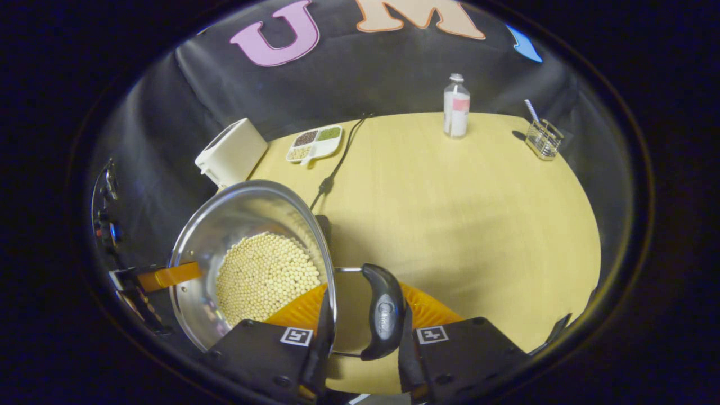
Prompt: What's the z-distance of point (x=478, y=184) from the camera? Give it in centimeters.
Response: 29.6 centimeters.

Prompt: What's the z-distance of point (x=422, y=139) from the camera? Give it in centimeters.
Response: 39.9 centimeters.

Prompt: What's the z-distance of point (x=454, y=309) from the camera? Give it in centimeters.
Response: 18.8 centimeters.

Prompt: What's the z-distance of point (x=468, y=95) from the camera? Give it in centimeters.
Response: 26.9 centimeters.

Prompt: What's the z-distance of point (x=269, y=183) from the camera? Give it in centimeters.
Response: 17.1 centimeters.

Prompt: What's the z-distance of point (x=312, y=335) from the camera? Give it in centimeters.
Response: 6.2 centimeters.

